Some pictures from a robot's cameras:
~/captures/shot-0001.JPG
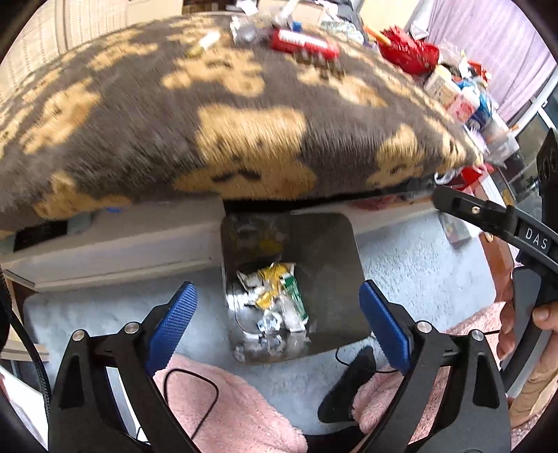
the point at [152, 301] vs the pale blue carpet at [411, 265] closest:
point at [152, 301]
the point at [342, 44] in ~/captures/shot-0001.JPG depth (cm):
35.6
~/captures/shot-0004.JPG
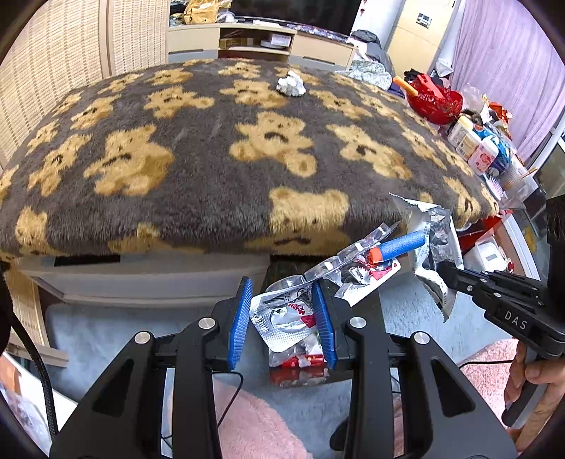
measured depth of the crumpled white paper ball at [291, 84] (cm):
32.1
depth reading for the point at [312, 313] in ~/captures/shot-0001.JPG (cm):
39.8
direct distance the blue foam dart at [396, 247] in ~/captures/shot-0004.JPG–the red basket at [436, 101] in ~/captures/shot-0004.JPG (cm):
62.3
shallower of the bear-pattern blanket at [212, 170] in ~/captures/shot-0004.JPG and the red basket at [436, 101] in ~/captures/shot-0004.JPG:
bear-pattern blanket
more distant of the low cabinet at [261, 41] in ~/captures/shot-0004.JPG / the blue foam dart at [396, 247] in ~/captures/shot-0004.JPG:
low cabinet
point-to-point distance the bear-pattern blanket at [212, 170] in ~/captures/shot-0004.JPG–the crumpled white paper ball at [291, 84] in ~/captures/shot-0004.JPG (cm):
24.3
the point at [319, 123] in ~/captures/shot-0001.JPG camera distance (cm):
15.6
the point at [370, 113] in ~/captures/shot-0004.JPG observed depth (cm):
37.9
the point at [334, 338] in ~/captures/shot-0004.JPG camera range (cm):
7.0
